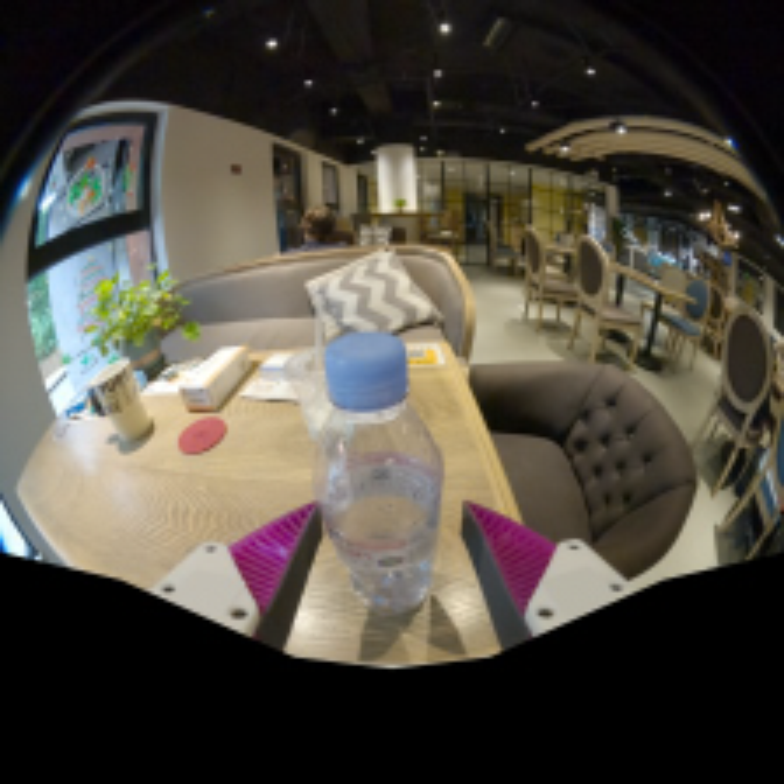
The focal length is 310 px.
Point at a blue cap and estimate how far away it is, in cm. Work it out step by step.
Position in the image: (369, 369)
Edge pixels: (327, 372), (404, 372)
Size in pixels = 404 - 327 = 77 px
Real size: about 2.7 cm
Distance = focal length * real size / size in pixels = 310 * 2.7 / 77 = 10.9 cm
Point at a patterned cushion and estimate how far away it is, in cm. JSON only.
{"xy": [379, 292], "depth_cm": 123.7}
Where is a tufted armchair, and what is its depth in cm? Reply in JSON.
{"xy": [603, 439], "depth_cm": 57.2}
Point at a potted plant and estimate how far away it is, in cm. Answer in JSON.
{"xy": [141, 323], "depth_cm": 54.7}
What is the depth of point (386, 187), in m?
4.259
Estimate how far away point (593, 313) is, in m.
1.864
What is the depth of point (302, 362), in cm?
36.6
